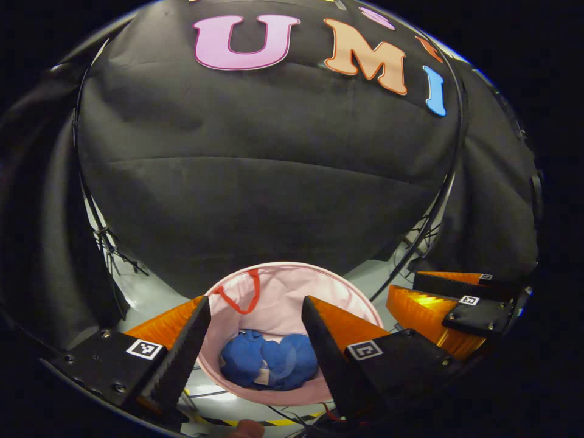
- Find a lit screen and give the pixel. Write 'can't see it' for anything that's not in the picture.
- can't see it
